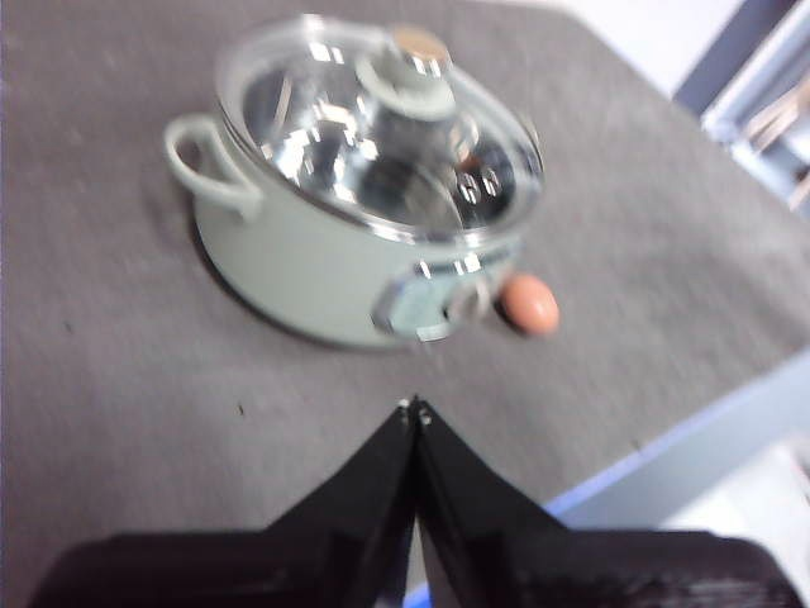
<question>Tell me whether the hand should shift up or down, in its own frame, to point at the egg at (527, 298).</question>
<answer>down</answer>
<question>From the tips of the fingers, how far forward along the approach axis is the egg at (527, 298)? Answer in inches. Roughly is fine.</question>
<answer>14</answer>
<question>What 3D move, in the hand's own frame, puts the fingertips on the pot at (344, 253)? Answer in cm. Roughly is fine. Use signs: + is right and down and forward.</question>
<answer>[-4, 2, 22]</answer>
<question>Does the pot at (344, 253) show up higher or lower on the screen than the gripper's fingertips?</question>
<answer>Higher</answer>
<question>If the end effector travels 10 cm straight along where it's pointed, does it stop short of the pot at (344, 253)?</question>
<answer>Yes</answer>
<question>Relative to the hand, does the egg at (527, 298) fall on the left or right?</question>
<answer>right</answer>
